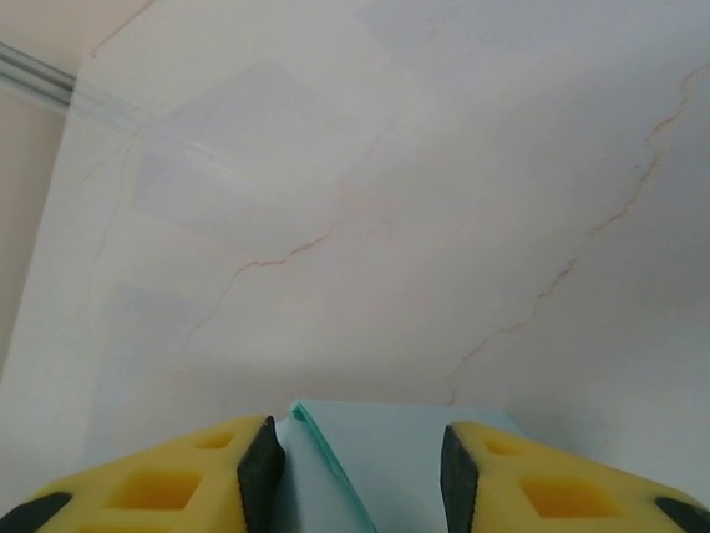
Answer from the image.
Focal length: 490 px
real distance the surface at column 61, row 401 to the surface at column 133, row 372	0.124 m
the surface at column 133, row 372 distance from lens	0.348 m
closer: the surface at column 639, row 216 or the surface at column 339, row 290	The surface at column 639, row 216
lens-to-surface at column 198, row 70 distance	0.392 m
